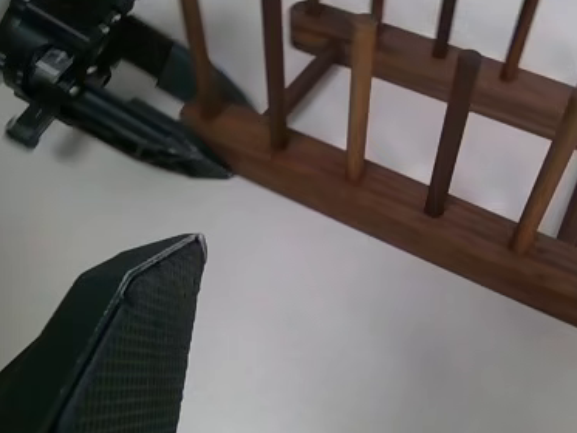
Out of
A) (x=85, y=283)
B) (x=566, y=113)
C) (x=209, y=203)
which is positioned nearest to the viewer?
(x=85, y=283)

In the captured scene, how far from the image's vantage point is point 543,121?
30.0 cm

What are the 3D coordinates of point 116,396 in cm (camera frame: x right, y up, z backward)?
(-1.9, -2.0, -7.2)

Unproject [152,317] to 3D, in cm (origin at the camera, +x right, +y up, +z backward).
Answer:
(-1.8, -1.3, -8.3)

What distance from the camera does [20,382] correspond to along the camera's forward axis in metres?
0.065

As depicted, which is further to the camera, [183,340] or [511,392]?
[511,392]

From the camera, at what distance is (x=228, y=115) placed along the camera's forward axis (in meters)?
0.285

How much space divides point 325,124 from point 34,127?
0.133 m

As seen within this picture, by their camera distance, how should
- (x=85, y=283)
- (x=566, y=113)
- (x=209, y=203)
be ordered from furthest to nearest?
1. (x=209, y=203)
2. (x=566, y=113)
3. (x=85, y=283)

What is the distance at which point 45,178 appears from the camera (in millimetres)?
295

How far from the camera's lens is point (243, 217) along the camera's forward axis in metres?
0.275

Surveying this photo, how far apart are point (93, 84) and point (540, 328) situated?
21.4 centimetres

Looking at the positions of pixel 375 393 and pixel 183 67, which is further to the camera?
pixel 183 67

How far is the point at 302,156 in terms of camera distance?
271 mm

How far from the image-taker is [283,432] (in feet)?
0.700

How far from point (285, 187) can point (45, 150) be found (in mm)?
120

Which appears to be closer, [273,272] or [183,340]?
[183,340]

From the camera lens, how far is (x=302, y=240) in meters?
0.266

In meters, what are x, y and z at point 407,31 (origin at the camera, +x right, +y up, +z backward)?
(0.066, 0.103, -0.333)

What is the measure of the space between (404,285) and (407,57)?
0.136m

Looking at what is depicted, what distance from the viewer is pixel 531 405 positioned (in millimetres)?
213

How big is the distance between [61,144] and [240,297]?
0.418 feet
